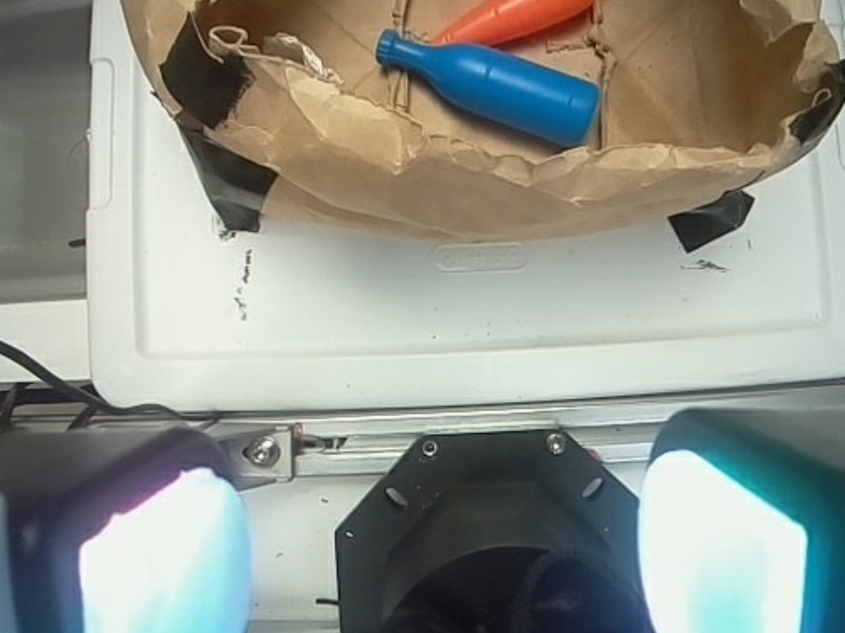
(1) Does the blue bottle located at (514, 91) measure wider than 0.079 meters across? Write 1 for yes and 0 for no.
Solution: 0
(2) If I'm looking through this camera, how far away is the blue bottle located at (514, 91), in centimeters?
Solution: Its depth is about 26.5 centimeters.
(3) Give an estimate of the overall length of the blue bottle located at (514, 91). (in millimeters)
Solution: Best guess, 112 millimeters.
